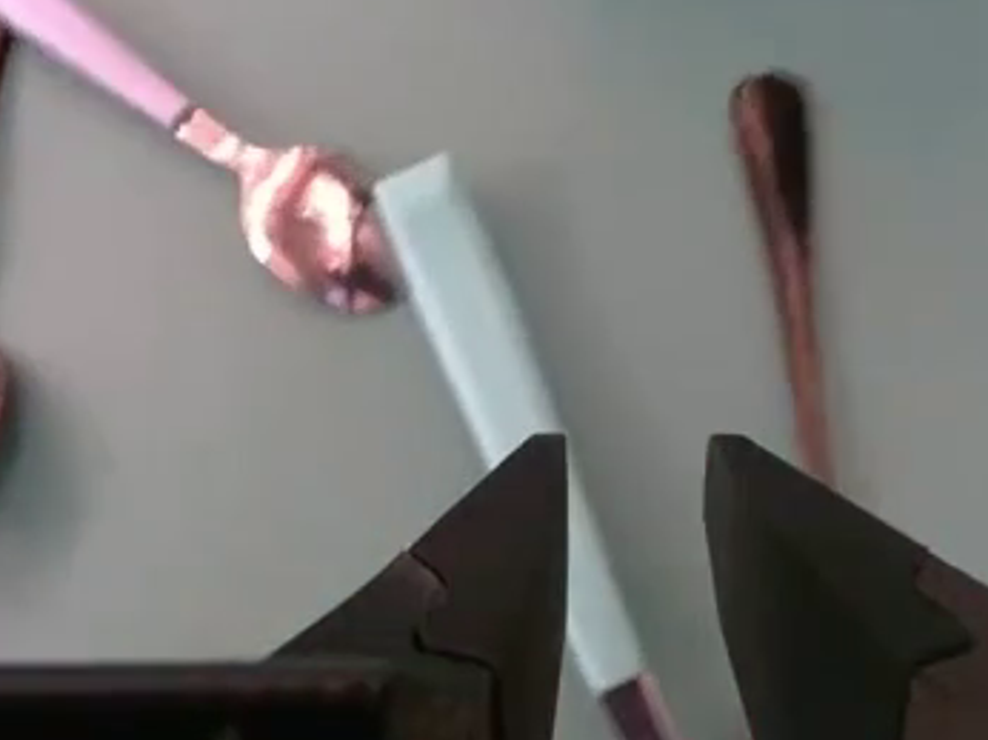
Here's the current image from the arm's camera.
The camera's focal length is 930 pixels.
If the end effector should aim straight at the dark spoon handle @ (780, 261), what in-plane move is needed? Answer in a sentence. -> The in-plane displacement between the gripper axis and the dark spoon handle @ (780, 261) amounts to 34 mm right and 2 mm up.
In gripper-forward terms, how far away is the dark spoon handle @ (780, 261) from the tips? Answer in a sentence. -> Depth-wise, along the approach, the dark spoon handle @ (780, 261) lies in front of the fingers by 79 mm.
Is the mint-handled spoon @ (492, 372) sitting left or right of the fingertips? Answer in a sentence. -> The side of the gripper that the mint-handled spoon @ (492, 372) is on is the left.
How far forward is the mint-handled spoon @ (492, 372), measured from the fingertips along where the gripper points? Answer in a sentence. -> Looking down the gripper's axis, the fingertips are behind the mint-handled spoon @ (492, 372) by 66 mm.
